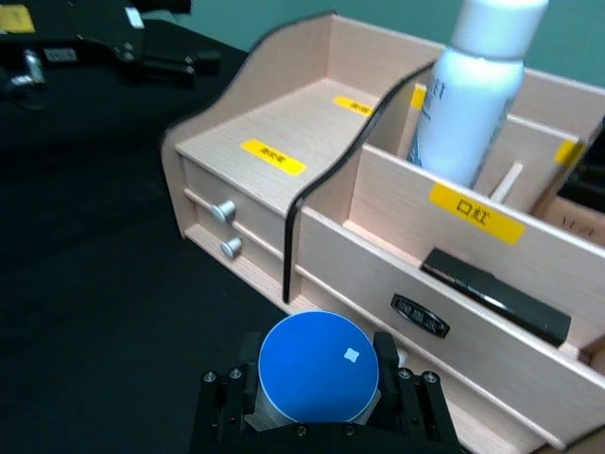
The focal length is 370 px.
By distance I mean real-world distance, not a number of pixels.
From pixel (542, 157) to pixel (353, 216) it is one hundred eighteen millimetres.
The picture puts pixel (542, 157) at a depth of two hundred sixteen millimetres.
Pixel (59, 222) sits three hundred eleven millimetres from the camera.
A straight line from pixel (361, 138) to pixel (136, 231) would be two hundred millimetres long.
